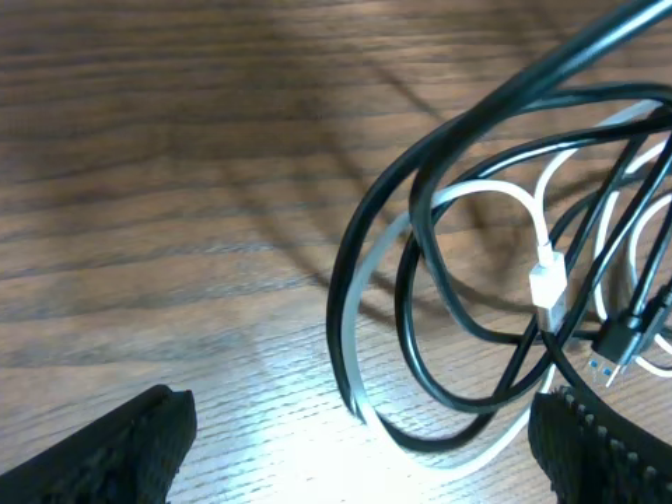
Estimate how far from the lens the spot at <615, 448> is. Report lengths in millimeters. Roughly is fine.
69 millimeters.

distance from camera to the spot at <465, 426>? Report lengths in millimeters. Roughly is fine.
191 millimeters.

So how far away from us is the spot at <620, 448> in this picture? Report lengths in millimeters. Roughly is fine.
67 millimeters.

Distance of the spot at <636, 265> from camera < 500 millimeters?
Yes.

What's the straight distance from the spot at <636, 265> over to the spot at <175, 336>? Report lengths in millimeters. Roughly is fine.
206 millimeters.

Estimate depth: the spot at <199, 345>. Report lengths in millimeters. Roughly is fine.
163 millimeters.

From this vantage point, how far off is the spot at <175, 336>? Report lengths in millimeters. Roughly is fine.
161 millimeters.

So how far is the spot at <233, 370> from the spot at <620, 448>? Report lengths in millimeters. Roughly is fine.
128 millimeters.

